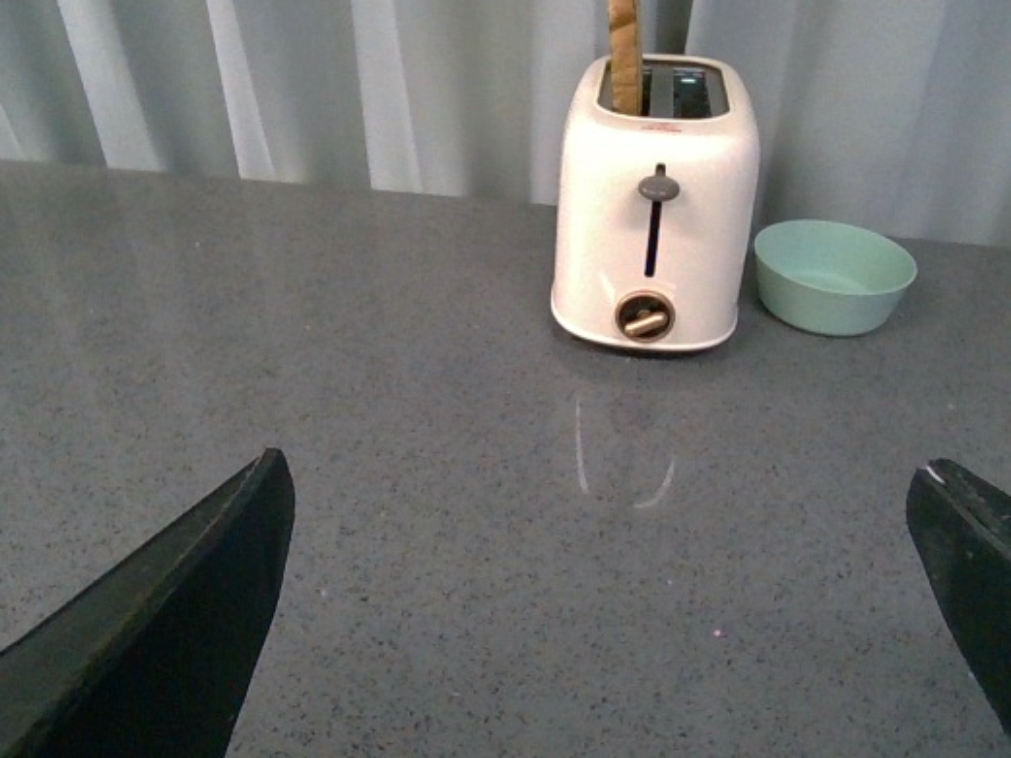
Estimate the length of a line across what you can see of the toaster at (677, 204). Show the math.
True span ≈ 12.4 cm
Edges: (559, 194), (752, 211)
Span in pixels = √((752 − 559)² + (211 − 194)²) = 194 px
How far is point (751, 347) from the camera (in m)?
0.566
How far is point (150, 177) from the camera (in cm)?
84.3
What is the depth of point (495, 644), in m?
0.353
